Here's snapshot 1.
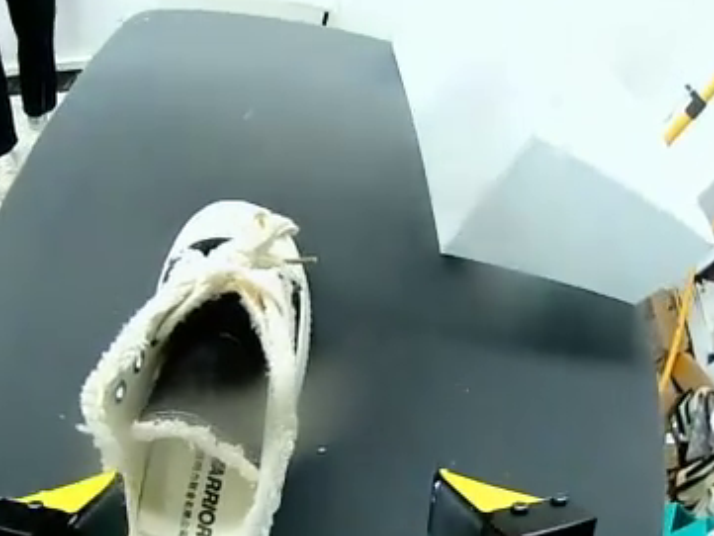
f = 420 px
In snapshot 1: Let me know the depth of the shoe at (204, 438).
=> approximately 6.0in
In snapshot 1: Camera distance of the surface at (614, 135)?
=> approximately 10.3in
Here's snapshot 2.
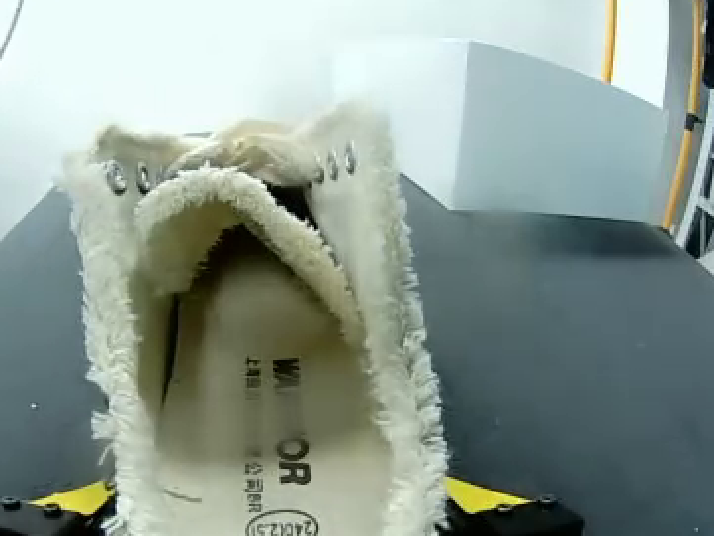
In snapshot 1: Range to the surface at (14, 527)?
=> approximately 1.8in
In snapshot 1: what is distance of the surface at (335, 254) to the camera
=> approximately 12.7in
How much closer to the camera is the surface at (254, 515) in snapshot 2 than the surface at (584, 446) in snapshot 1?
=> 8.8in
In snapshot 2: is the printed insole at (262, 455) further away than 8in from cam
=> no
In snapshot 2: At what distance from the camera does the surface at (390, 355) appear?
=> approximately 3.5in
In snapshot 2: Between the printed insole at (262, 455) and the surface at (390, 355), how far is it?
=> approximately 1.8in
